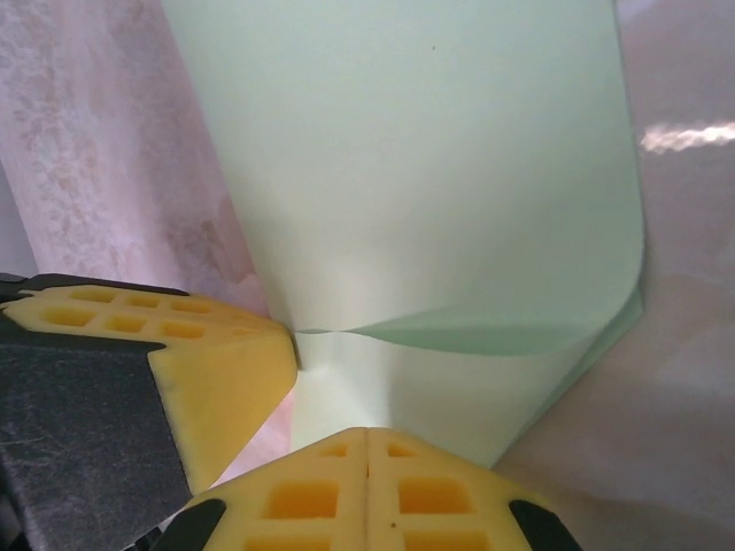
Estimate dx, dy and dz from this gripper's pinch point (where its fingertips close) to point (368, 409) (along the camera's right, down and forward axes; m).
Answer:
(-0.001, -0.005, 0.013)

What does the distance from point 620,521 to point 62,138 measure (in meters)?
0.299

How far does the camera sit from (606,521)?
0.225 ft

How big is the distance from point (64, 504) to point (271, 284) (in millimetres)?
65

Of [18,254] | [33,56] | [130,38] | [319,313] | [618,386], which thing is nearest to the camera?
[618,386]

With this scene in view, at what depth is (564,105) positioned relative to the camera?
0.057 metres

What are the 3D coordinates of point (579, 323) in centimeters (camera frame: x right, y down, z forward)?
(3.0, 0.6, 6.3)

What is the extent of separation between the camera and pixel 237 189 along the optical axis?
0.403 feet

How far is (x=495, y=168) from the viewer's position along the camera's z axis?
0.066 m

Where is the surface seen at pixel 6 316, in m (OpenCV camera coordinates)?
(-0.073, 0.007, 0.090)

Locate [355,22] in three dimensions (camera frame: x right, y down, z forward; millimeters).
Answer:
(-2, -44, 77)

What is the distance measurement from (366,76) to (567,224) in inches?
1.69

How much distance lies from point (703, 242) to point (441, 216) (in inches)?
1.44

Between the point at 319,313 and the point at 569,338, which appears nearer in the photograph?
the point at 569,338

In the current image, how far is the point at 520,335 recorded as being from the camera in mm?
71

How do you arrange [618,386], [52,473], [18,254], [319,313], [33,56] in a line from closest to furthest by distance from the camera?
[618,386] < [52,473] < [319,313] < [33,56] < [18,254]

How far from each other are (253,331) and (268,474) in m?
0.048

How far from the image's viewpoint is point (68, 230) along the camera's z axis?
310mm

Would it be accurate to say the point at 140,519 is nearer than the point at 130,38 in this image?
Yes

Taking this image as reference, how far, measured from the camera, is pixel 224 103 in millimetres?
115

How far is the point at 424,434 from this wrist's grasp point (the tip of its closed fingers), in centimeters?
1.2

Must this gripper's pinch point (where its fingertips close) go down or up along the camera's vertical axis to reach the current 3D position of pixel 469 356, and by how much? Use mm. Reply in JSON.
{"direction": "up", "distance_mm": 22}

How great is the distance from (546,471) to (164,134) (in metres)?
0.145

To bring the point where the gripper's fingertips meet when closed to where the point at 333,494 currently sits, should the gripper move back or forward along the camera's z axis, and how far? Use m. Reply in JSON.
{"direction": "back", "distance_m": 0.025}

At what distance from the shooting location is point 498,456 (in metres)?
0.081

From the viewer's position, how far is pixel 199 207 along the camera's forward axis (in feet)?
0.471

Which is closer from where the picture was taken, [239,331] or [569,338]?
[569,338]
